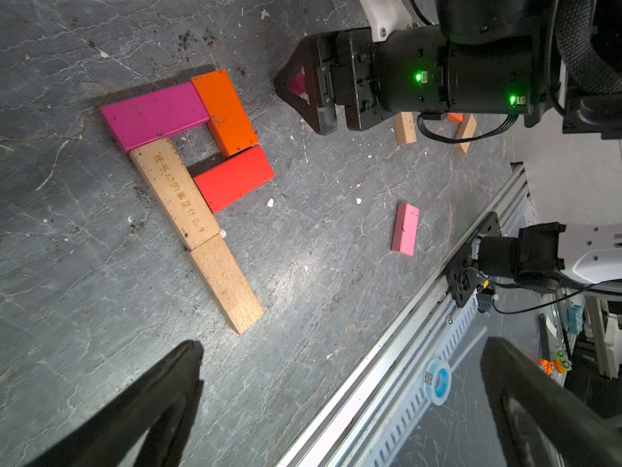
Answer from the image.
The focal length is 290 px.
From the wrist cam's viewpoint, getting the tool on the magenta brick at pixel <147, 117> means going up.
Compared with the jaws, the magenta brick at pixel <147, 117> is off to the left.
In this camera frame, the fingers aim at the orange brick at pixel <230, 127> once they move up.
